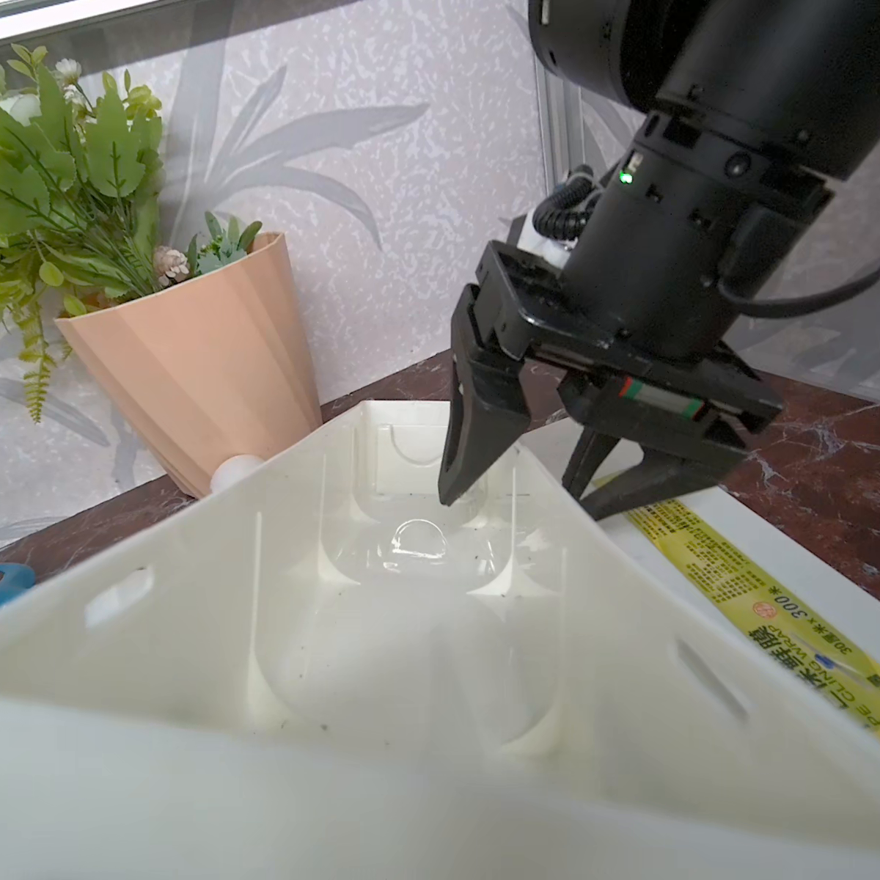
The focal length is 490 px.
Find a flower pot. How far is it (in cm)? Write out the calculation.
Location: (195, 356)
Edge pixels: (121, 411), (305, 334)
Size in the image = sqrt((305 - 121)^2 + (411 - 334)^2) = 199 px
Physical size: about 16.2 cm
Depth = focal length * physical size / size in the image = 490 * 16.2 / 199 = 39.9 cm
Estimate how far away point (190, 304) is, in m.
0.35
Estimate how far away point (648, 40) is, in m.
0.15
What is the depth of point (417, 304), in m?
0.62
